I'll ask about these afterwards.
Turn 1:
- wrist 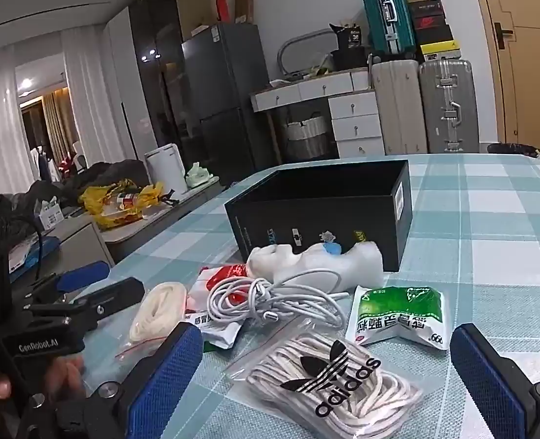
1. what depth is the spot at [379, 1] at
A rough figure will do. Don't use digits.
one hundred forty-eight centimetres
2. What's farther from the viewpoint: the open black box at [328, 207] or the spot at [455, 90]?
the spot at [455, 90]
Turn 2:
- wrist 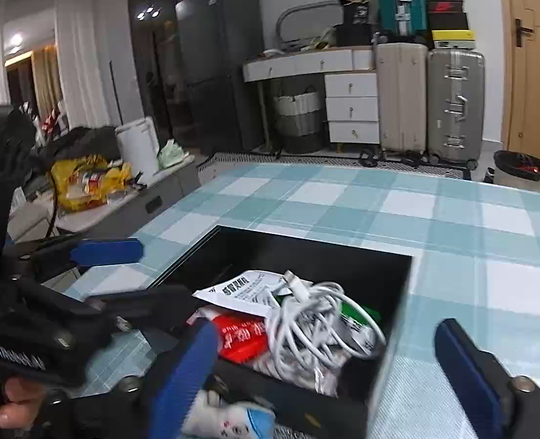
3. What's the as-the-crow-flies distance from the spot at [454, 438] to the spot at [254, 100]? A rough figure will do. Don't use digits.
two hundred forty-five centimetres
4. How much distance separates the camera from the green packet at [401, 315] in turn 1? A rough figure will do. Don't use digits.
eighteen centimetres
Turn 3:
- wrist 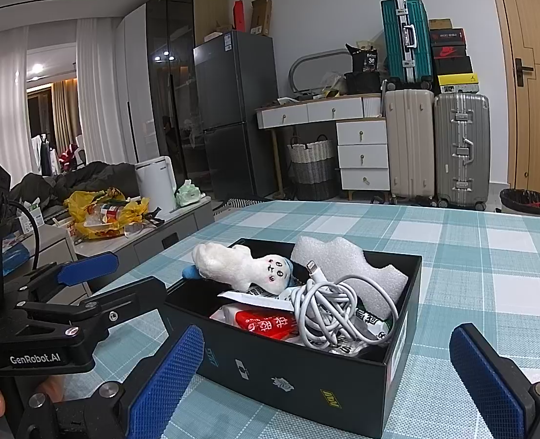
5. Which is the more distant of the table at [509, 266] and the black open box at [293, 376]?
the table
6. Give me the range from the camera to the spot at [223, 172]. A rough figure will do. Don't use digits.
two hundred sixty-four centimetres
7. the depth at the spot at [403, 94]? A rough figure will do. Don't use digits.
one hundred fifty-nine centimetres
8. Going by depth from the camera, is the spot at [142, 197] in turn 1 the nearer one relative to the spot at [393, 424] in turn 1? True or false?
false
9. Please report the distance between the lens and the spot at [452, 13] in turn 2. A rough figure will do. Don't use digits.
one hundred twenty-three centimetres
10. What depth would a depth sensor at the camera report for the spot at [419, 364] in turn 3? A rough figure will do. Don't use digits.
nineteen centimetres
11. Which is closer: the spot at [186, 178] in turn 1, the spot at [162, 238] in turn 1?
the spot at [162, 238] in turn 1
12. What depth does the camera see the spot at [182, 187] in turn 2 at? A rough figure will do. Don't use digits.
one hundred sixteen centimetres
